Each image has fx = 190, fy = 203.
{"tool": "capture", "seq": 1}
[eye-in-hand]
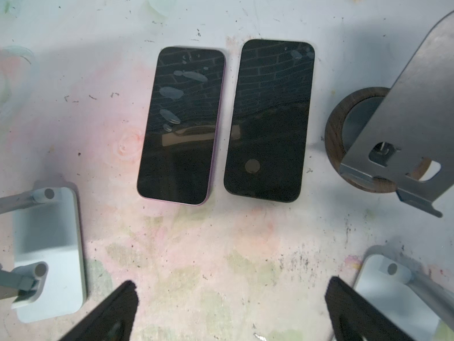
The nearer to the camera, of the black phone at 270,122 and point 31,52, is the black phone at 270,122.
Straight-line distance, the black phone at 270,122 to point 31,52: 28 centimeters.
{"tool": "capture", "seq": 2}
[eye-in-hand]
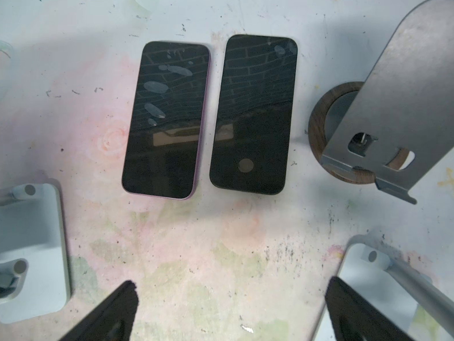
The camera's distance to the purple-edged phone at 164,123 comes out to 19 centimeters.
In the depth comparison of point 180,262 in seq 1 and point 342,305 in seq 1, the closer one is point 342,305 in seq 1.
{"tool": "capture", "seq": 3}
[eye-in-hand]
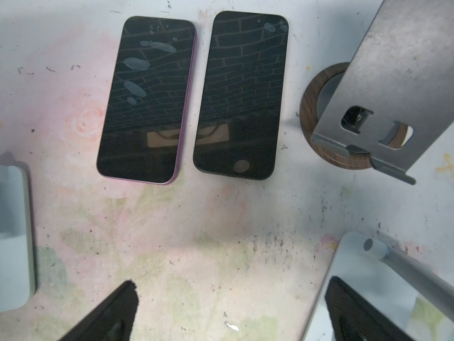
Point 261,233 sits 16 centimeters from the camera.
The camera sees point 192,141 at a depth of 18 centimeters.
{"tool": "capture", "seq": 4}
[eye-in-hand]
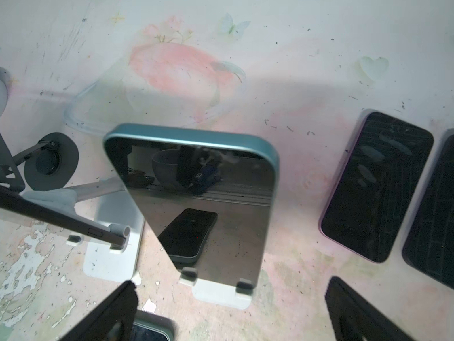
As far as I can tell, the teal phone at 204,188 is 8 centimeters from the camera.
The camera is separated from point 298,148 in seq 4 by 24 centimeters.
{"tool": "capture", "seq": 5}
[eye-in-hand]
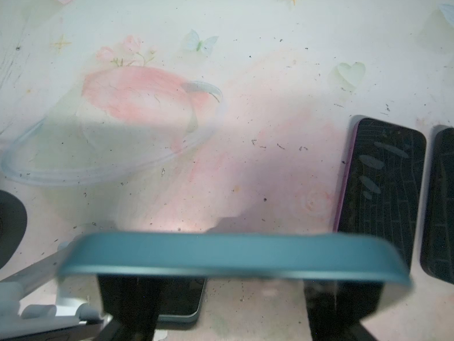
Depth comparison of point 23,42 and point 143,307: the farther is point 23,42.
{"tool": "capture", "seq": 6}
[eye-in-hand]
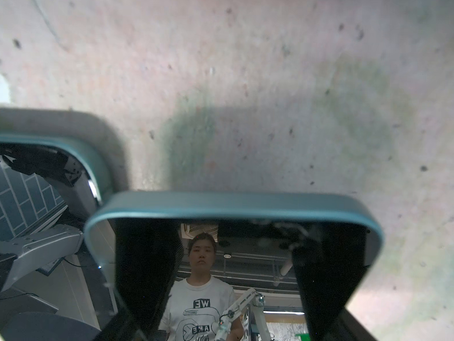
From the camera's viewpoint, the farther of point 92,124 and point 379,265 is point 379,265.
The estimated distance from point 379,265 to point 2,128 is 16 centimeters.
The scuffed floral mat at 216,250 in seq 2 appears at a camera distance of 18 centimeters.
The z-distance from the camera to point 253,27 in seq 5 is 27 centimeters.
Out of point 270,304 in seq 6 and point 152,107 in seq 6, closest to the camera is point 152,107 in seq 6.
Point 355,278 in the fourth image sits 20 centimeters from the camera.
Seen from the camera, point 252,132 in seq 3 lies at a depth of 17 centimeters.
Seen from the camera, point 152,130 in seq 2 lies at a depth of 19 centimeters.
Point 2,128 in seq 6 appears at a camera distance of 7 centimeters.
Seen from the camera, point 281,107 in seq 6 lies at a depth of 6 centimeters.
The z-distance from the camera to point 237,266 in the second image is 18 centimeters.
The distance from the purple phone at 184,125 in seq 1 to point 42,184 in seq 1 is 16 centimeters.
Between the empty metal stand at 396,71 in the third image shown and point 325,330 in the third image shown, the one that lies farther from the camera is point 325,330 in the third image shown.
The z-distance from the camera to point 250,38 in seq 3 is 19 centimeters.
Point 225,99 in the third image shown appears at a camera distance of 18 centimeters.
